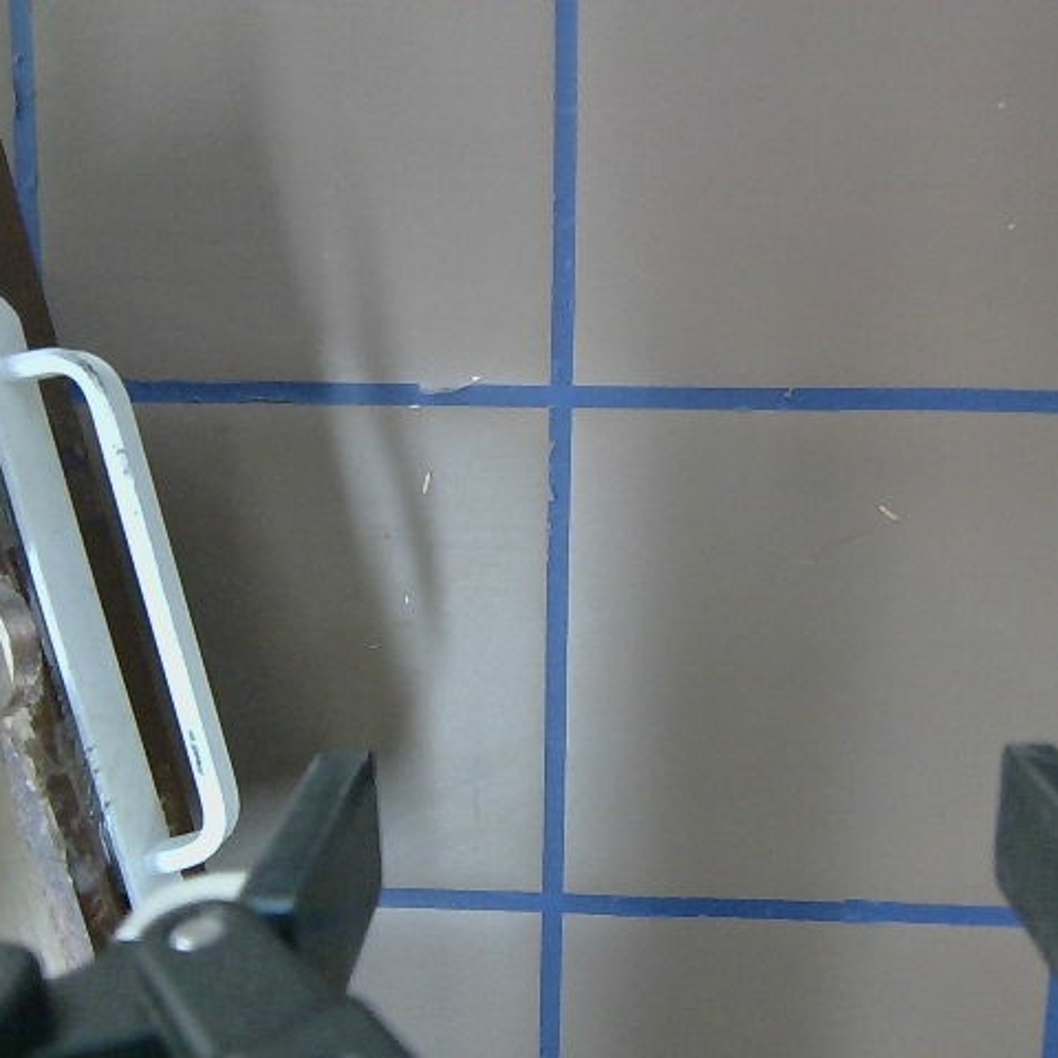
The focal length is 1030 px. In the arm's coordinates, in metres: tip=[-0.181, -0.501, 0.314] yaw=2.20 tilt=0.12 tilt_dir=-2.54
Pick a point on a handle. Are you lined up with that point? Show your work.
Handle: pixel (7, 364)
Where the gripper would land: (650, 551)
Gap right in the picture ~ -0.191 m
Gap up in the picture ~ 0.075 m
Picture right, in the arm's axes = (cos(yaw), sin(yaw)) = (cos(2.20), sin(2.20)) = (-0.589, 0.808)
Picture up, in the arm's axes = (-sin(yaw), cos(yaw)) = (-0.808, -0.589)
Move = gap right * picture right + gap up * picture up = -0.191 * (-0.589, 0.808) + 0.075 * (-0.808, -0.589) = (0.052, -0.199) m
Target = tip + move = (-0.181, -0.501) + (0.052, -0.199) = (-0.129, -0.700) m
Length of the move = sqrt(0.052**2 + (-0.199)**2) = 0.206 m
Lined up (within 0.02 m)? 0.206 >= 0.02, so no
